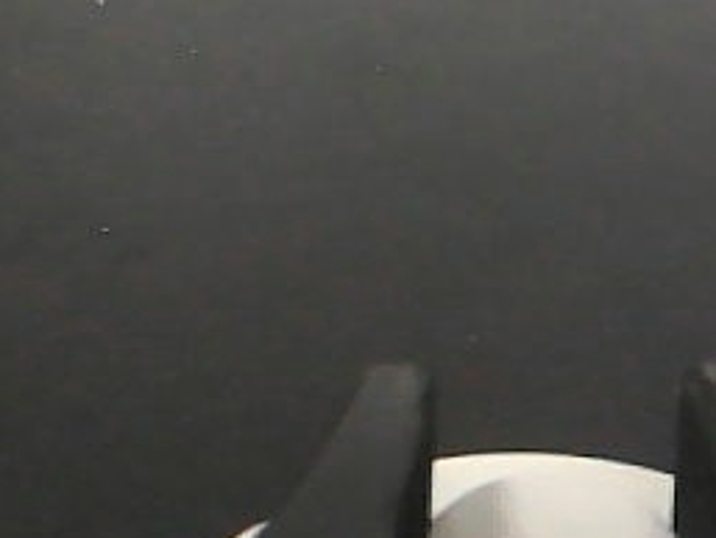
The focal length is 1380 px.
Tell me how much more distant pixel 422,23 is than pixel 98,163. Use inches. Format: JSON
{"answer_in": 3.7}
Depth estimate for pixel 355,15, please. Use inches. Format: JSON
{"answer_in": 20.2}
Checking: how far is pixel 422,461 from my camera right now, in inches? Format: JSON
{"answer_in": 4.2}
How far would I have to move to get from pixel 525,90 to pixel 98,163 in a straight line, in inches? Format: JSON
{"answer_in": 5.5}
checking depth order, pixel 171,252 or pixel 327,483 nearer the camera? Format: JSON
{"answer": "pixel 327,483"}
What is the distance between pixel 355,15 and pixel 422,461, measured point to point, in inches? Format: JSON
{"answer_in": 16.6}
